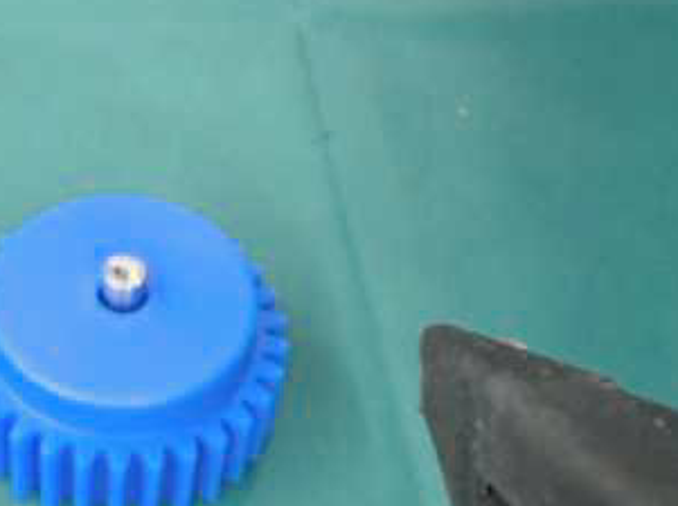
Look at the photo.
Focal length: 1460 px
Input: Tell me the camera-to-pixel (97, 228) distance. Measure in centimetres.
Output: Estimated at 39.3 centimeters.
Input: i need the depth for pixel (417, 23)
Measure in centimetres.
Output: Close to 52.5 centimeters.
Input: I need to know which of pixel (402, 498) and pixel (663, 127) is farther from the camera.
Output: Pixel (663, 127) is the more distant one.
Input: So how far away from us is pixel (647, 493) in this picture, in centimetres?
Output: About 9.8 centimeters from the camera.
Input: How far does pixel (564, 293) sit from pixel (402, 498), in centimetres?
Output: Around 9.3 centimeters, point to point.
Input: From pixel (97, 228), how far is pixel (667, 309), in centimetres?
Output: Close to 17.6 centimeters.
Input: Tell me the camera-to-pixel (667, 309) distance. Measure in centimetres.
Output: Maybe 45.3 centimeters.
